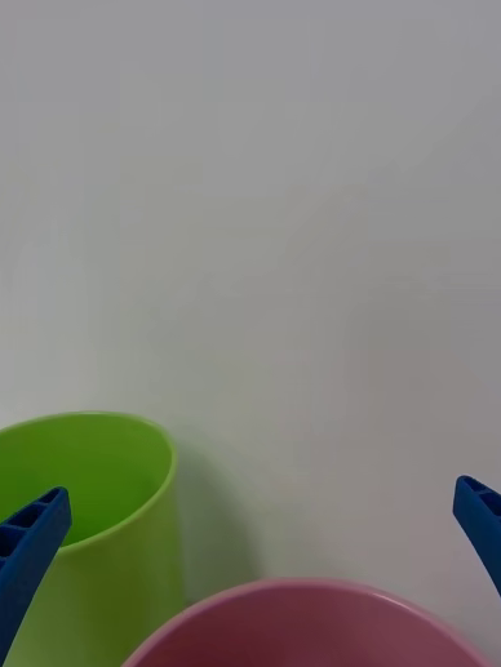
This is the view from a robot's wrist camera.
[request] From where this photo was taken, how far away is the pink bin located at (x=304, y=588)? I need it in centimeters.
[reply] 23.2 centimeters
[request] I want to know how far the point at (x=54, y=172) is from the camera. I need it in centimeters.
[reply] 43.0 centimeters
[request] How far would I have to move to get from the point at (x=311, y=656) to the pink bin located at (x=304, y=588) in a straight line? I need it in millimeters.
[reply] 41 millimeters
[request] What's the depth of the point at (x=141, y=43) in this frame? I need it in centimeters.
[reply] 32.4 centimeters
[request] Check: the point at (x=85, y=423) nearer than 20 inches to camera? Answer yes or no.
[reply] yes
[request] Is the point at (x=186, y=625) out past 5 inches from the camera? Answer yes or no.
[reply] yes
